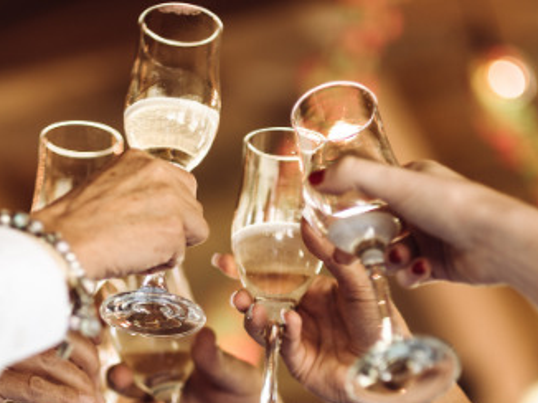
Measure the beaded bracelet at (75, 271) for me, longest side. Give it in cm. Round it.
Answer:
Probably 8 cm.
